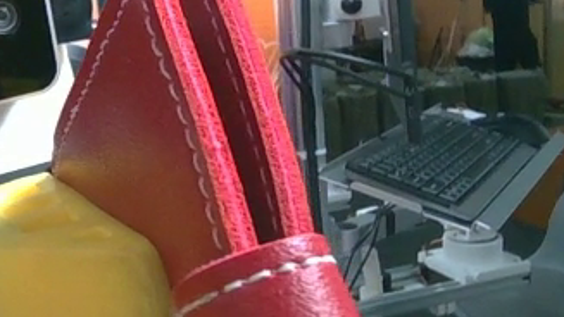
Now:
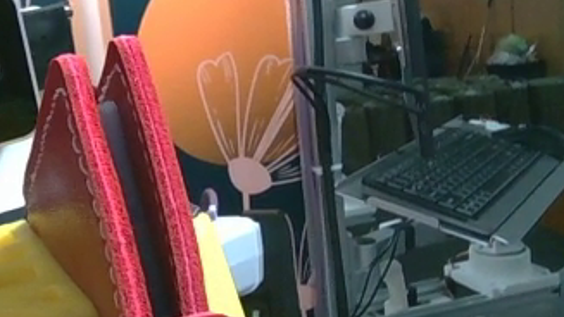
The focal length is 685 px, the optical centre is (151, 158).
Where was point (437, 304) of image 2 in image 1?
[411, 290]
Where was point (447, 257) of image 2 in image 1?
[421, 244]
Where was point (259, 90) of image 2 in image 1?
hidden
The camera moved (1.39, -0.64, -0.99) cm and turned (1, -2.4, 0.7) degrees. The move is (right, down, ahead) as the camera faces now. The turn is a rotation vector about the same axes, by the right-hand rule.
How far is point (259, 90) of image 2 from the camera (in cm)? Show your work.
Match in image 1: hidden, so can't triangulate
Depth ≈ 78.8 cm
